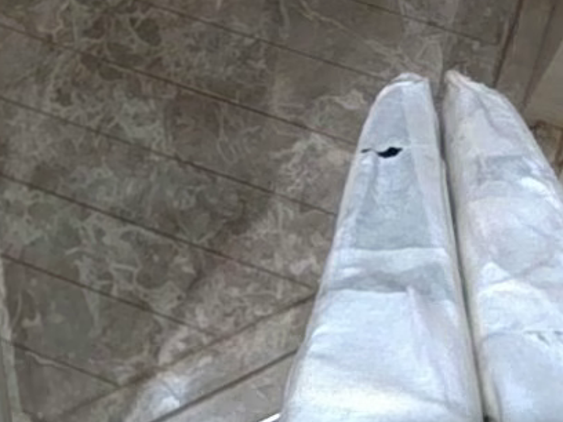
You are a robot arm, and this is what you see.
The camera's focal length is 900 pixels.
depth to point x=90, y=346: 93.2 centimetres.
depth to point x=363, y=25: 97.6 centimetres.
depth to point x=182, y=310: 92.9 centimetres.
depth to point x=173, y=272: 93.7 centimetres.
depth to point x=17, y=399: 92.9 centimetres.
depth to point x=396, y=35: 97.2 centimetres.
